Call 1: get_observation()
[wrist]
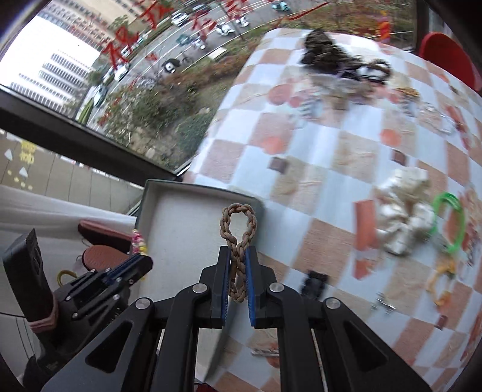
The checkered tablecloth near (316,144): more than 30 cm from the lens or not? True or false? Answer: False.
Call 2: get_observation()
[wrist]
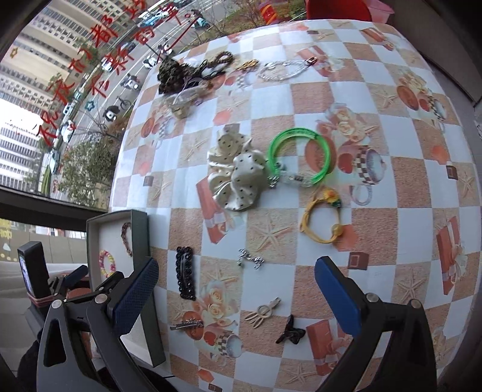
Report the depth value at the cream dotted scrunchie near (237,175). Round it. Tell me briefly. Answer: Somewhere near 20 cm.
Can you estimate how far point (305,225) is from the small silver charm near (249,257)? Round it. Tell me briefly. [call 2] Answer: Straight line: 8 cm.
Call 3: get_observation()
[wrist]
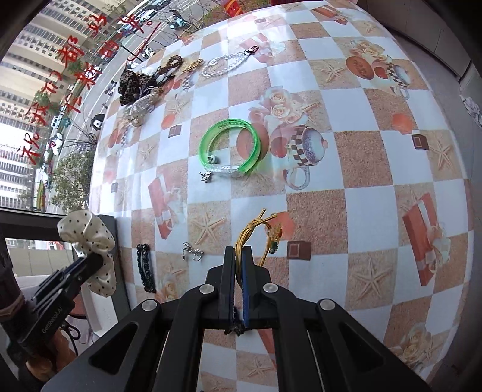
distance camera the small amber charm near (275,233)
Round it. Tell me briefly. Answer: 14 cm, roughly.
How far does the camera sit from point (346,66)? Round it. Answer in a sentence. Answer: It's roughly 17 cm from the lens.
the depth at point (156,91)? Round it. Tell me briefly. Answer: Estimated at 29 cm.
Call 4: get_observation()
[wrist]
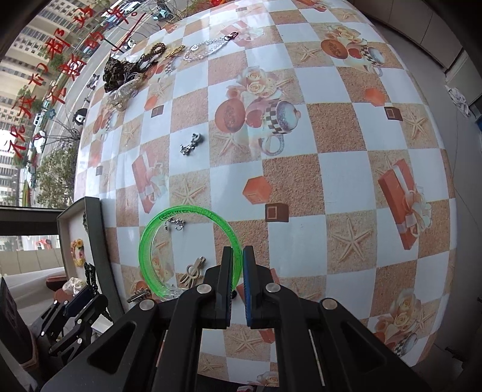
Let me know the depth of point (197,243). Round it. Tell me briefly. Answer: 22 cm, roughly.
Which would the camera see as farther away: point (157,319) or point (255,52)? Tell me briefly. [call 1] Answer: Probably point (255,52).
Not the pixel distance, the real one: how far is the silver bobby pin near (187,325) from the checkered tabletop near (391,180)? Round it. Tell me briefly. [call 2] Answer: ~34 cm
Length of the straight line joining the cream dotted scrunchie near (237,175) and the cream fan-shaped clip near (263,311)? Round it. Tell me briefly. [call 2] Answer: Around 17 cm.
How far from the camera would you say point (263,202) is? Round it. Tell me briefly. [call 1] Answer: Roughly 23 cm from the viewpoint.
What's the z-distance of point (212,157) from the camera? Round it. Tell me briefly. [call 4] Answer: 22 cm from the camera.
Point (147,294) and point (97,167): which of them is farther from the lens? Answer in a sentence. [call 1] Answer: My answer is point (97,167).
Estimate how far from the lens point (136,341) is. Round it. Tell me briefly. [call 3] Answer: Maybe 4 cm.
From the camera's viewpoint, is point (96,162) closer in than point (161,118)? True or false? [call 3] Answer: False.
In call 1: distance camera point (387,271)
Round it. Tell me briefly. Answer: About 15 cm.
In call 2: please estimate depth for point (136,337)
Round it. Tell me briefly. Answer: Approximately 27 cm.
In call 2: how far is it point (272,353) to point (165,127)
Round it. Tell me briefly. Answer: Just about 42 cm.
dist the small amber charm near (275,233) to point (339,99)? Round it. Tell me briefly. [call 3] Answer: Approximately 19 cm.
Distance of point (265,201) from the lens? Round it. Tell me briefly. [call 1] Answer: Roughly 23 cm.
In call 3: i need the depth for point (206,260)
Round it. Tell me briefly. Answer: 22 cm.
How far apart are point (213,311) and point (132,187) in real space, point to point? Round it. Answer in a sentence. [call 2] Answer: My estimate is 27 cm.
